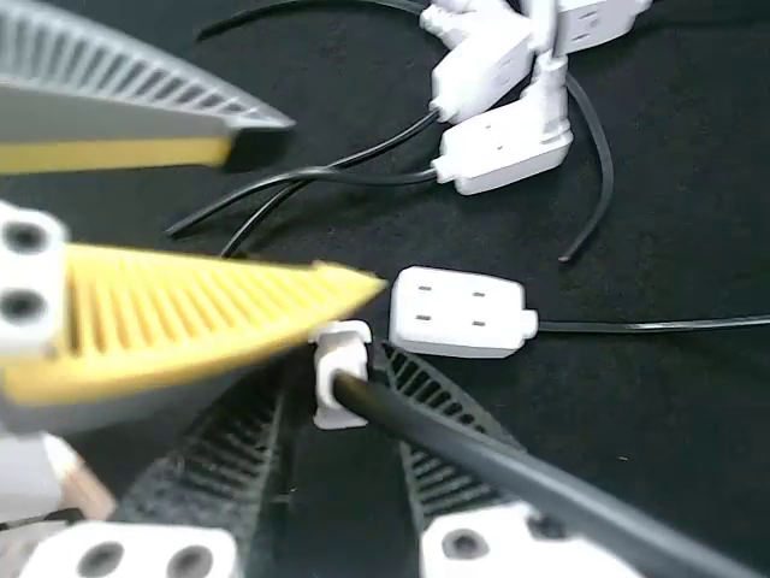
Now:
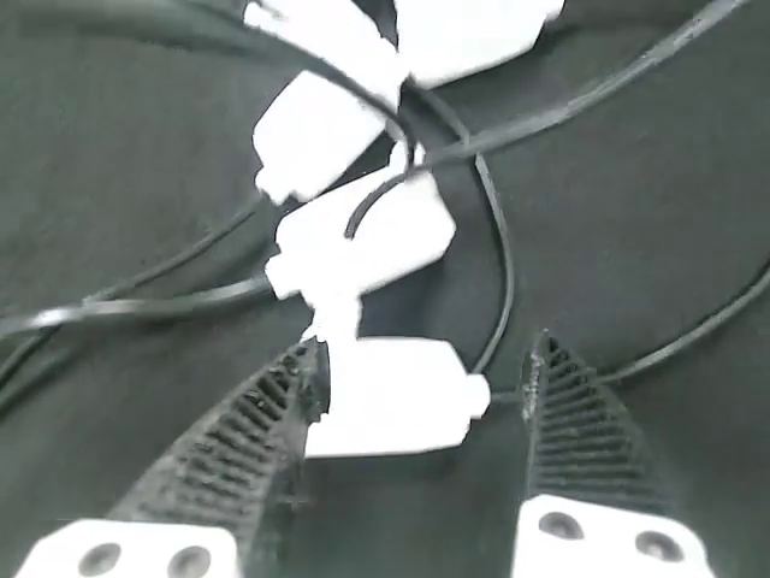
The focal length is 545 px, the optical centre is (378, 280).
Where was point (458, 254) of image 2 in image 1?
[568, 167]
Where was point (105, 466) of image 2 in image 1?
hidden
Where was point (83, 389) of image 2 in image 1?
[300, 241]
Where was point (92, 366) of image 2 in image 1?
[306, 227]
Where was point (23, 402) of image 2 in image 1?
[258, 247]
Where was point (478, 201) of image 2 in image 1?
[582, 133]
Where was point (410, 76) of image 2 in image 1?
[532, 51]
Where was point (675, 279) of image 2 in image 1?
[737, 189]
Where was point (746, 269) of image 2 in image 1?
out of view
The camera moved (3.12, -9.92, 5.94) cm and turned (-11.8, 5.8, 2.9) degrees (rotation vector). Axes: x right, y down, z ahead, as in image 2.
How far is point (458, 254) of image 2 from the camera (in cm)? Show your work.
Same point in image 1: (568, 167)
Lens distortion: small
Without the rotation = (568, 167) rotated by (11.8, -5.8, -2.9) degrees = (510, 40)
Parallax in y = 40 - 254 = -214 px
Pixels from centre = 40 - 280 = -240 px
Depth = (focal length * move down - pixels from centre * move ahead) / parallax = (545 * (-9.92) - (-240) * 5.94) / (-214) = (-5406.4 - (-1425.6)) / (-214) = -3980.8 / (-214) = 18.6 cm
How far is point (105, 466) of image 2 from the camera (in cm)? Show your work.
Same point in image 1: hidden, so can't triangulate
Depth by eye: about 16.9 cm
